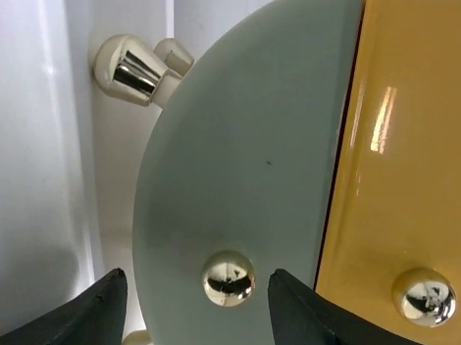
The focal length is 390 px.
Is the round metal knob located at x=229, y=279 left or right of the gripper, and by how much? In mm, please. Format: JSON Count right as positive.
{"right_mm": 13}

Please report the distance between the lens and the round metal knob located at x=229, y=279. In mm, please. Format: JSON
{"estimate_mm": 156}

